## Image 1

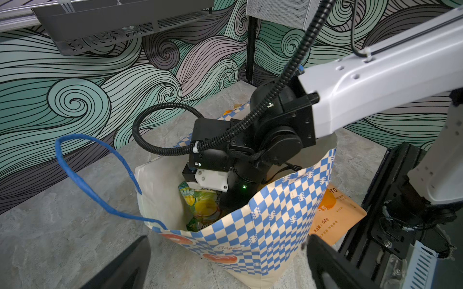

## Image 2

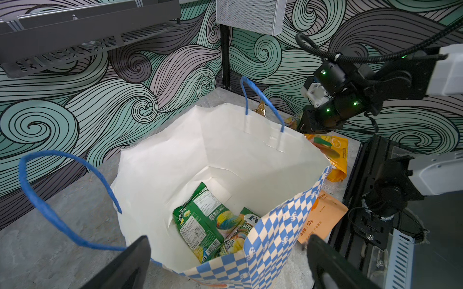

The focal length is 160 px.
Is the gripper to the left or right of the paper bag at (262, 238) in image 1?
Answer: Left.
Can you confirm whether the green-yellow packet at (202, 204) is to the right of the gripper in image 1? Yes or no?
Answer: No.
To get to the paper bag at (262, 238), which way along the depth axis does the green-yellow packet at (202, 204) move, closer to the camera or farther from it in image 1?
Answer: Closer.
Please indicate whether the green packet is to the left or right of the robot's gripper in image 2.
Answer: Left.
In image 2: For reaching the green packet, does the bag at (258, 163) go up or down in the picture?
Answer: Down.
